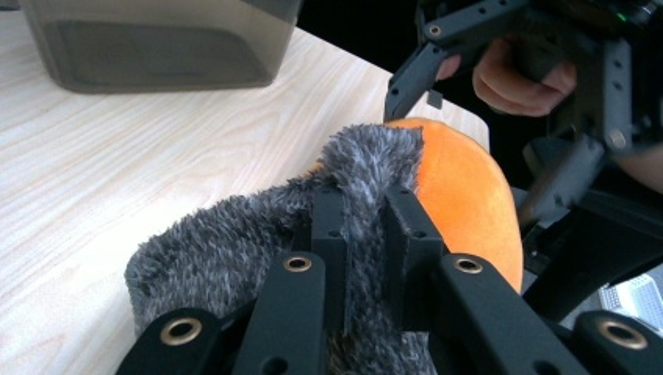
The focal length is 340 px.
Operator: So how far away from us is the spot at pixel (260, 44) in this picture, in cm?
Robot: approx. 31.5 centimeters
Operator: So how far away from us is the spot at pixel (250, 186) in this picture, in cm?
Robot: approx. 25.9 centimeters
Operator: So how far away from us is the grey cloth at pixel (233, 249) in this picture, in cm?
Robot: approx. 11.2 centimeters
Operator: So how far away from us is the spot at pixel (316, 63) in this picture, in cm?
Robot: approx. 43.3 centimeters
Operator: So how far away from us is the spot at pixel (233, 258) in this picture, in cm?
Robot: approx. 10.8 centimeters
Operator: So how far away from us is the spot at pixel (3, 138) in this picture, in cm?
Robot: approx. 22.0 centimeters
